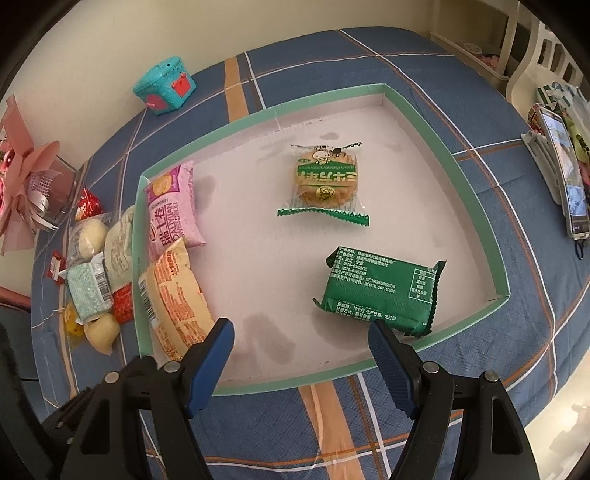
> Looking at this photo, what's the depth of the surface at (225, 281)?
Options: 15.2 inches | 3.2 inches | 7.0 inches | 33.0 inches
7.0 inches
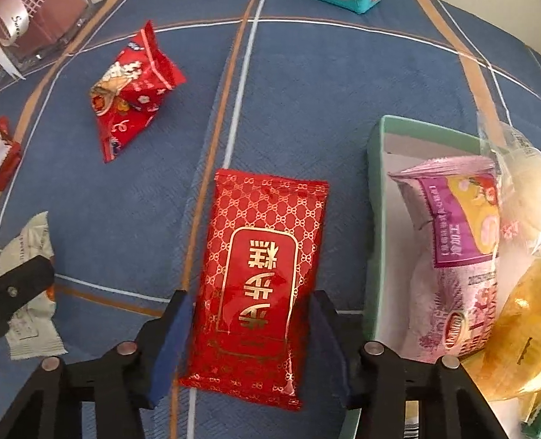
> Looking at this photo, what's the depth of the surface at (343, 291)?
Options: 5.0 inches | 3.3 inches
5.0 inches
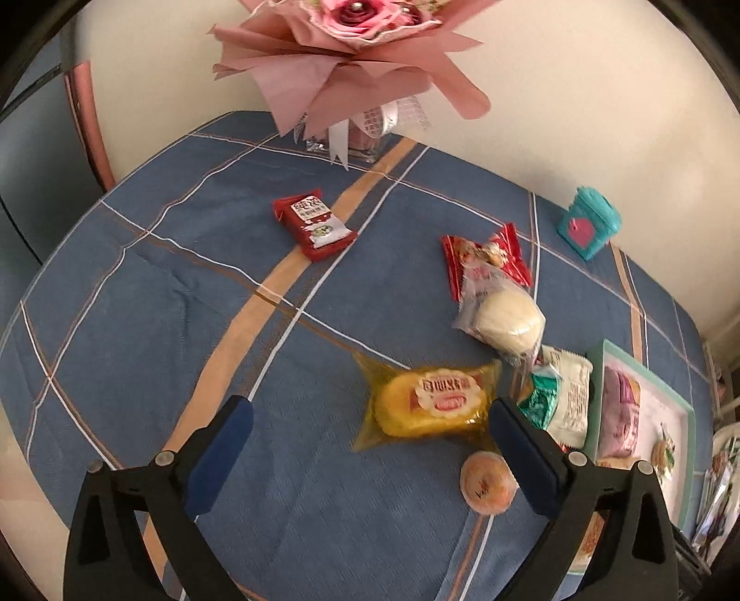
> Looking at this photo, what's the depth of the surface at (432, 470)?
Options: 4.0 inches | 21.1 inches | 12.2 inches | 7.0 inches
7.0 inches
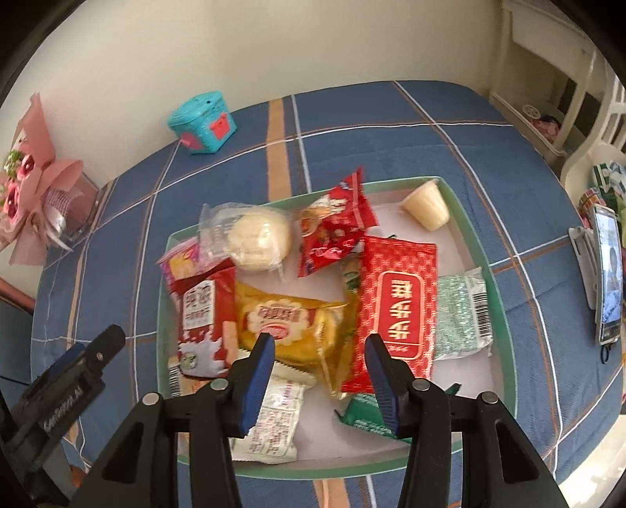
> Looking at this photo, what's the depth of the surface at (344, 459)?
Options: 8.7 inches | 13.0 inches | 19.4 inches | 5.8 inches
5.8 inches
